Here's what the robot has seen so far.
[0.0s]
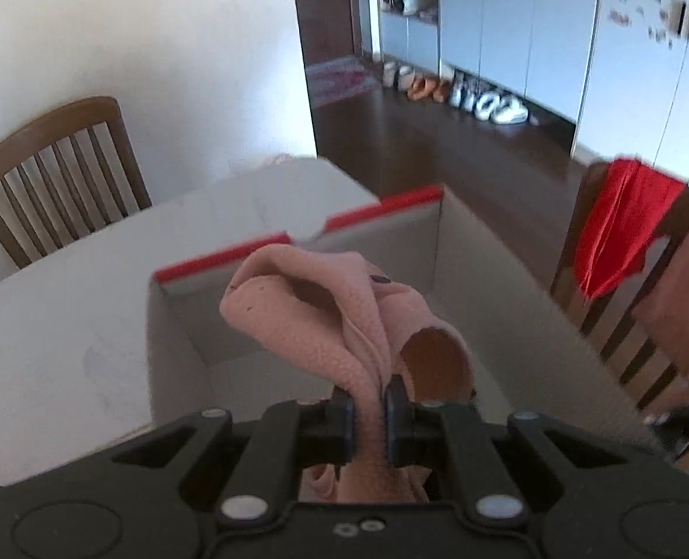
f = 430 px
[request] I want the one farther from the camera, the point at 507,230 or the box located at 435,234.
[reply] point at 507,230
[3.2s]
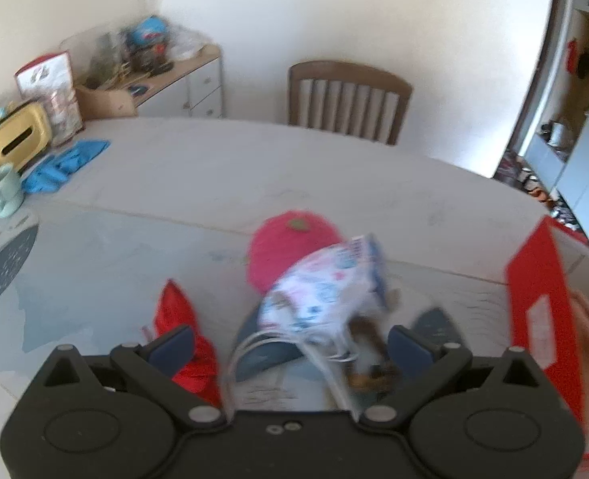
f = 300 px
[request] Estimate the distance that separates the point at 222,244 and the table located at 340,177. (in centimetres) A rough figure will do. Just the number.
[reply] 20
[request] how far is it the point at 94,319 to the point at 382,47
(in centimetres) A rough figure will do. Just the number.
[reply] 112
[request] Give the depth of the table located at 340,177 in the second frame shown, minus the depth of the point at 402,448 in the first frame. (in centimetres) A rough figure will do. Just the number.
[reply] 34
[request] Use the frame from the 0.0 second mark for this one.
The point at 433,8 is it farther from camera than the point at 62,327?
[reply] Yes.
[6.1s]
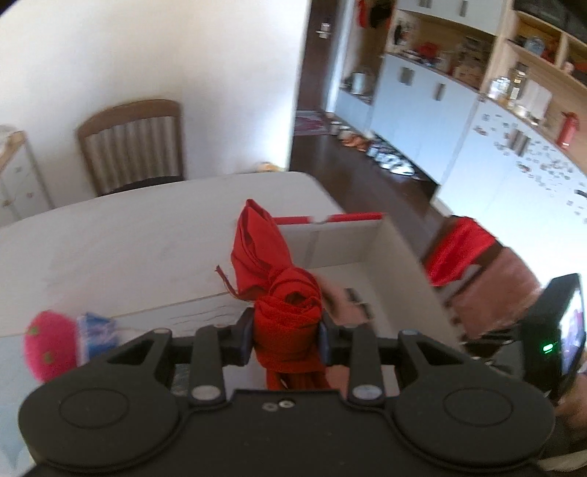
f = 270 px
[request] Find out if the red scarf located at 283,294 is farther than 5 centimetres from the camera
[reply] Yes.
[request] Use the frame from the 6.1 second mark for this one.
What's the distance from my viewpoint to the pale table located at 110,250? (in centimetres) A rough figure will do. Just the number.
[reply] 37
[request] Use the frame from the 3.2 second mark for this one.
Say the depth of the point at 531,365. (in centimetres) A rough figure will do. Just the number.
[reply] 7
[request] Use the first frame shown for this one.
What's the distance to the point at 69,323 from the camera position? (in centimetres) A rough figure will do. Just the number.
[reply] 36
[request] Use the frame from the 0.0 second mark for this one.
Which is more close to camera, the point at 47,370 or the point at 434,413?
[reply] point at 434,413
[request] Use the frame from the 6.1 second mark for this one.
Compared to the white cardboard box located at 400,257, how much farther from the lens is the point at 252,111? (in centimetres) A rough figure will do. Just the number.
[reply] 75
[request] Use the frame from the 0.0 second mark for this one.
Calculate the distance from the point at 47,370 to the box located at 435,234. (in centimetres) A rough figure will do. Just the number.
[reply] 35
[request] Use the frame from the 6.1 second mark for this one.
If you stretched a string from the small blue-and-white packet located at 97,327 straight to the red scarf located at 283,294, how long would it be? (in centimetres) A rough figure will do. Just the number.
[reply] 26
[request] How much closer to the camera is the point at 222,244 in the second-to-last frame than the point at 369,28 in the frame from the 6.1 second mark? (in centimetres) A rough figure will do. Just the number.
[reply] 160
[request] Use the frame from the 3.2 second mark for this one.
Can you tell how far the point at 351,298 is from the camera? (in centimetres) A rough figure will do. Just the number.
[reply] 22
